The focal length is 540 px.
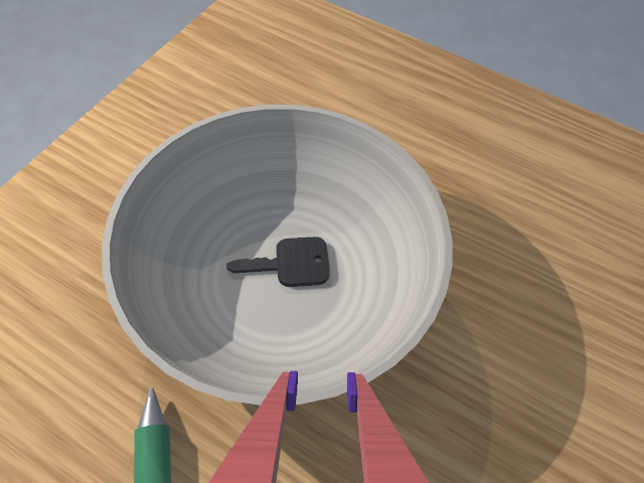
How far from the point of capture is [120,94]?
324 mm

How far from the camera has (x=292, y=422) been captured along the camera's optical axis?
0.231 metres

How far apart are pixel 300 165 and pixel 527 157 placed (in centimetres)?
13.4

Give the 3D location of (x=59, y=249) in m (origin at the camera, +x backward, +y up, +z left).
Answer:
(-0.269, -0.004, 0.130)

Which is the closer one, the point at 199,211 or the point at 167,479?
the point at 167,479

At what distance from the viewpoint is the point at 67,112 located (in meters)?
1.121

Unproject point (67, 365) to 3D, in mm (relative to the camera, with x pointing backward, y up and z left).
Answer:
(-239, -55, 112)

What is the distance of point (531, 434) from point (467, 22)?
128.0 centimetres

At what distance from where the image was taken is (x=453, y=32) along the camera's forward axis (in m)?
1.301

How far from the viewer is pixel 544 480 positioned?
8.79 inches

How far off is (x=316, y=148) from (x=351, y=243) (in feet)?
0.166

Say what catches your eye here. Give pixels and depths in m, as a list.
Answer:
- key (292,263): 0.261 m
- bowl (245,213): 0.277 m

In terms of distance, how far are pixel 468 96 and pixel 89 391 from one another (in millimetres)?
266

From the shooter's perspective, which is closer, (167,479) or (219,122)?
(167,479)

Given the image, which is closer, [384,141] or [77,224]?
[384,141]

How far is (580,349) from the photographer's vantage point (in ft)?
0.831

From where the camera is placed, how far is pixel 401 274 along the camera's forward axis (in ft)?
0.812

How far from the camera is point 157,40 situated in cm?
124.2
